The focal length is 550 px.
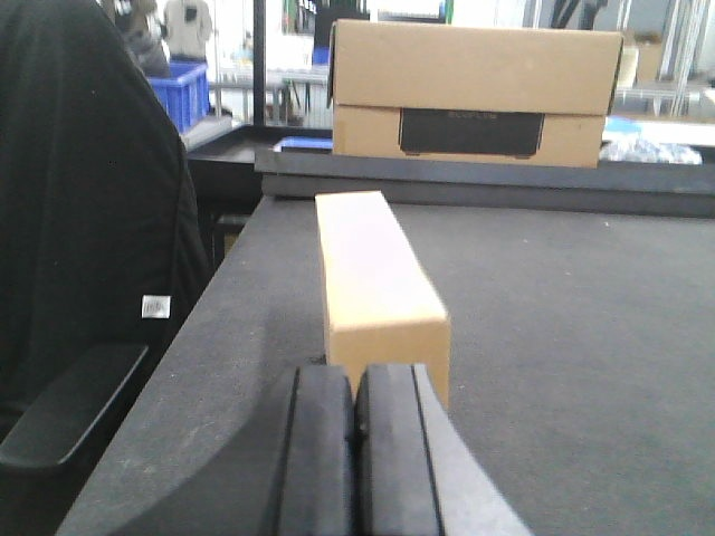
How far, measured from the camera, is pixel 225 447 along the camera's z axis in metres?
0.08

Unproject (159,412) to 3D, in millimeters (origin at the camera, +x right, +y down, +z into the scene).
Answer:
(-138, 127, 415)

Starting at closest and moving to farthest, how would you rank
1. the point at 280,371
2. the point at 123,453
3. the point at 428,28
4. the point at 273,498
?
the point at 273,498 → the point at 123,453 → the point at 280,371 → the point at 428,28

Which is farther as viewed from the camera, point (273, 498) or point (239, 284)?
point (239, 284)

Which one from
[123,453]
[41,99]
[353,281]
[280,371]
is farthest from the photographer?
[41,99]

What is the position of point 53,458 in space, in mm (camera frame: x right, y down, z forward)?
(-265, 197, 507)

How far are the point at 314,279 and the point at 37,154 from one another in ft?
1.37

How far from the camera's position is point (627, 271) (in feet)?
2.30

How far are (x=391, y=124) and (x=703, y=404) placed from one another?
623mm

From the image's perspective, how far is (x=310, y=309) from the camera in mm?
567

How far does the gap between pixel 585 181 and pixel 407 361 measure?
2.610ft

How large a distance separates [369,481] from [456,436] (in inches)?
0.70

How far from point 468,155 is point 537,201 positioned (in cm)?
14.1

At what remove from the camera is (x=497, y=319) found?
22.20 inches

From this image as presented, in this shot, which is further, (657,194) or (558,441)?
(657,194)

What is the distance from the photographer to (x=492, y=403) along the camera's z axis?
43.0 cm

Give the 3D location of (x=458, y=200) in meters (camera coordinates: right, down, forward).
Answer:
(0.197, -0.073, 0.944)

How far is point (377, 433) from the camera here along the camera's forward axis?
84 millimetres

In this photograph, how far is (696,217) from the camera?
36.74 inches

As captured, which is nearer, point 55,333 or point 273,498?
point 273,498

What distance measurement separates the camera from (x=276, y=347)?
1.632 ft

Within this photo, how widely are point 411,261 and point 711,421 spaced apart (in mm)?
298

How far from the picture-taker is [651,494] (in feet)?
1.14
